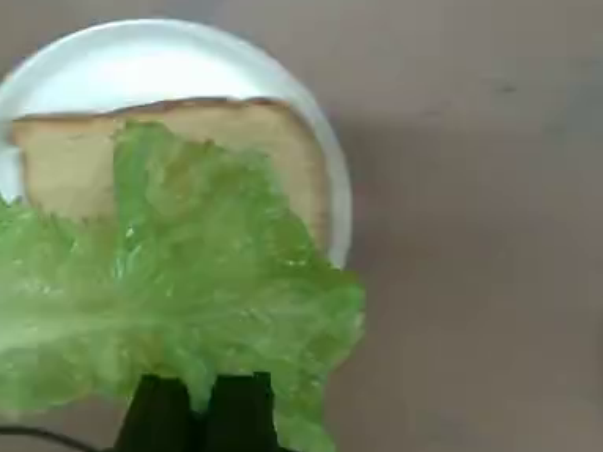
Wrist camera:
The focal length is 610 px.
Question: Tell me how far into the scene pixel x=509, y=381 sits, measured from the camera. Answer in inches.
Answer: Roughly 13.7 in from the viewpoint.

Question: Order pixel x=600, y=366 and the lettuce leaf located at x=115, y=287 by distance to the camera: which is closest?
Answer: The lettuce leaf located at x=115, y=287 sits closer.

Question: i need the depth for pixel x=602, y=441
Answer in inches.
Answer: The camera is 14.2 in from pixel x=602, y=441.

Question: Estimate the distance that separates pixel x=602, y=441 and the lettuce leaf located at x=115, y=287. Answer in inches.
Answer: Just about 12.6 in.

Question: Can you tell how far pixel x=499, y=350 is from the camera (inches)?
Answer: That's 13.4 in.

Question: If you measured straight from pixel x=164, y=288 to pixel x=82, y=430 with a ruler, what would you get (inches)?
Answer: The distance is about 9.1 in.

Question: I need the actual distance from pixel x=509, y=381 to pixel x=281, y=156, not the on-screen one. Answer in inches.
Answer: Approximately 7.2 in.

